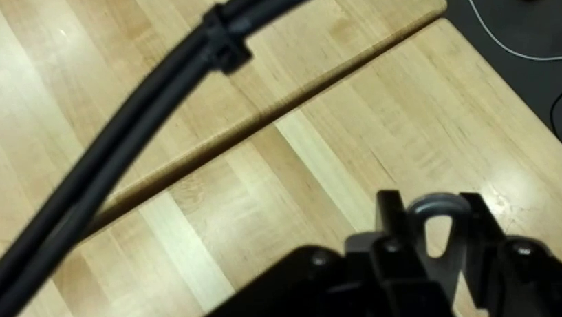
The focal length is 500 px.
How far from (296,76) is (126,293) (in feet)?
0.739

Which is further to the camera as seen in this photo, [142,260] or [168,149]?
[168,149]

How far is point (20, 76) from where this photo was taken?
17.98 inches

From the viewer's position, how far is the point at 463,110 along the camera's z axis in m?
0.438

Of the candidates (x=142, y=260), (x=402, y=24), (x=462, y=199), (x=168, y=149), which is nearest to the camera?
(x=462, y=199)

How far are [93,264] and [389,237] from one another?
329mm

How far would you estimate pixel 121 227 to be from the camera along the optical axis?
41.0 cm

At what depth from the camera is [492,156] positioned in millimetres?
424

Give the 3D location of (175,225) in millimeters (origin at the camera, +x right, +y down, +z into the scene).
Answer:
(-82, 53, 409)

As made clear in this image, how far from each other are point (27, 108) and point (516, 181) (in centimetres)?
41.6

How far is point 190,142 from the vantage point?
0.432m

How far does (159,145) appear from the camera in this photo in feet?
1.417

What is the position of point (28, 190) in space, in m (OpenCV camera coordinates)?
(-0.197, 0.026, 0.424)

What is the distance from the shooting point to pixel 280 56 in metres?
0.460

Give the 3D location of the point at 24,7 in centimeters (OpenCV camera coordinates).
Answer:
(-22.3, -13.3, 48.1)

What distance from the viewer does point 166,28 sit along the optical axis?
469mm

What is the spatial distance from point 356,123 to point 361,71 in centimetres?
5.3

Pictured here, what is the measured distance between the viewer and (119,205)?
1.388 feet

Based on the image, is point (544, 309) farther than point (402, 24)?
No

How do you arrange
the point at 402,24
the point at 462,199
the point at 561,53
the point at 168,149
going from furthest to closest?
the point at 561,53, the point at 402,24, the point at 168,149, the point at 462,199

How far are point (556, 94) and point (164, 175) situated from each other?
1552 millimetres

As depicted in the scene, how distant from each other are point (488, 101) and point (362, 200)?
0.494ft

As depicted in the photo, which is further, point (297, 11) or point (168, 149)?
point (297, 11)
